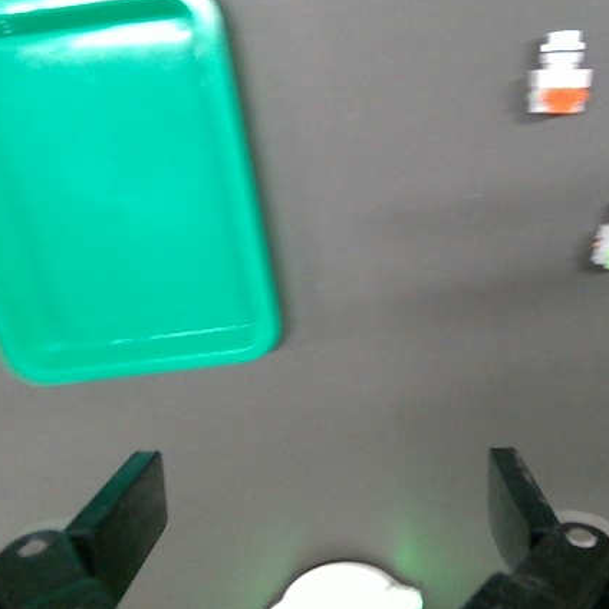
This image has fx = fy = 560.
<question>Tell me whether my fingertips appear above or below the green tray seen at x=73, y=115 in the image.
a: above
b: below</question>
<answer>b</answer>
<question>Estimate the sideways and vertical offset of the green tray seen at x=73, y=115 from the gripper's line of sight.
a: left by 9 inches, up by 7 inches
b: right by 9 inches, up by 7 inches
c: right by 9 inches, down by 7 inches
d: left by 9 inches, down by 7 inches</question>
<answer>a</answer>
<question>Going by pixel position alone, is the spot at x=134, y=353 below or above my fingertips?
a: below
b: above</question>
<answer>b</answer>
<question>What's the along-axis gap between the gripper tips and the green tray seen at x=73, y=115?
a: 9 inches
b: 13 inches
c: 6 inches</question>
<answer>b</answer>
